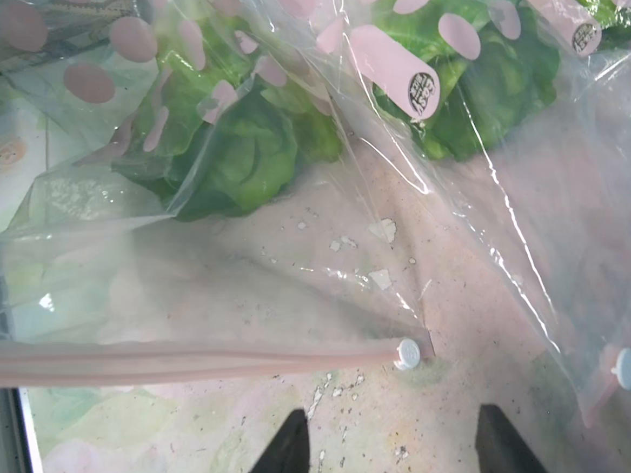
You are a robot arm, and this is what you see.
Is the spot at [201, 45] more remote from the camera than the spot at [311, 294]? no
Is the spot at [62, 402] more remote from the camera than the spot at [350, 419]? yes
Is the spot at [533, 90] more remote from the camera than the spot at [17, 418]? no
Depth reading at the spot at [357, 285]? Estimated at 25.8 centimeters.
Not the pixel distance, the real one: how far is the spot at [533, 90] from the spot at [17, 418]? That's roughly 39.0 centimeters.
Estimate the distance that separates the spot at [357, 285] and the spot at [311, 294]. That's roughly 3.3 centimeters.
